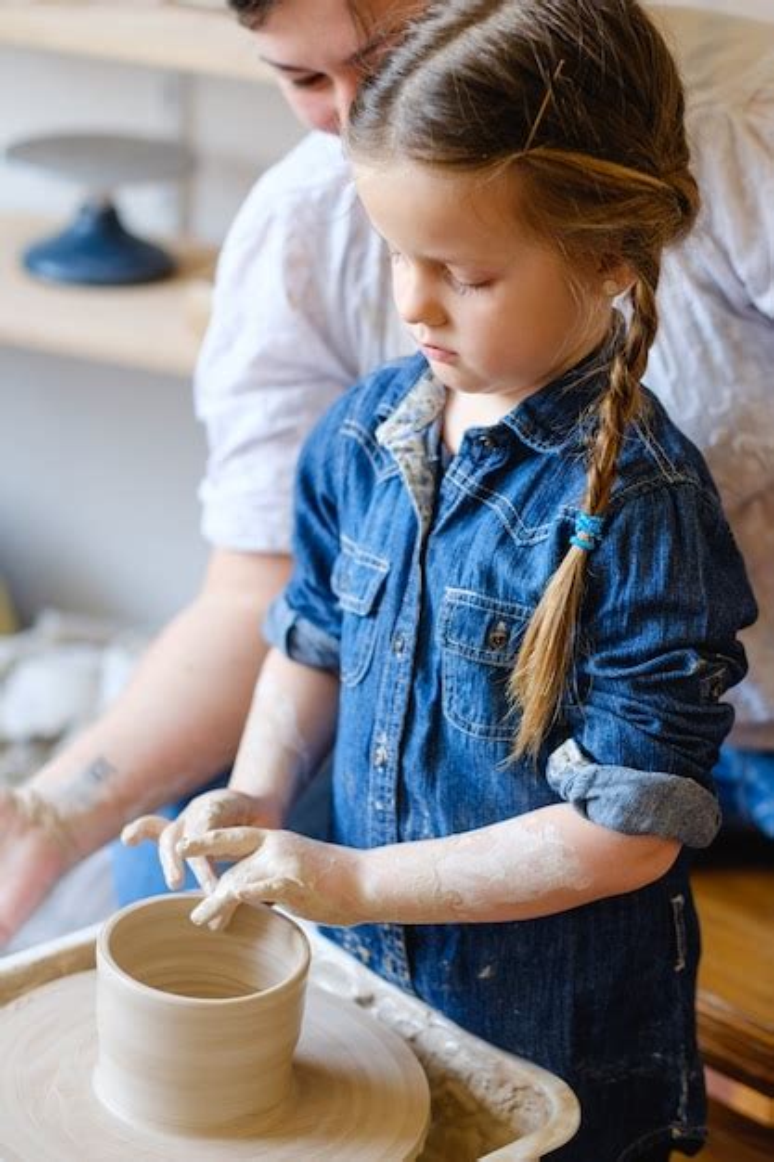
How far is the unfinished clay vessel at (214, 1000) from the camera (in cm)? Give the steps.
Opposite edges: (192, 894), (192, 1136)
Actual span ≈ 14.0 cm
Span in pixels = 1136 − 894 = 242 px
Focal length ≈ 1780 px
Depth = focal length × actual span / span in pixels = 1780 × 14.0 / 242 = 103.0 cm
